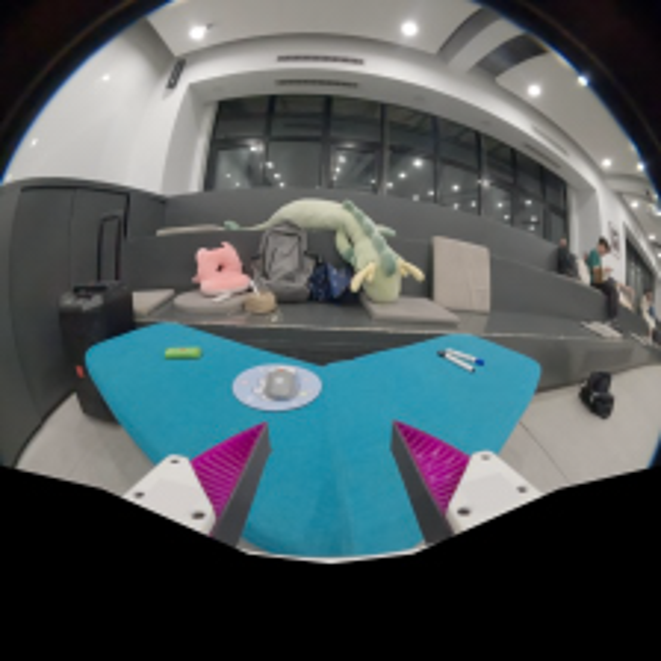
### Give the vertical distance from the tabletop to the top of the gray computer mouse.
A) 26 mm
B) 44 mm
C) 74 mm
B

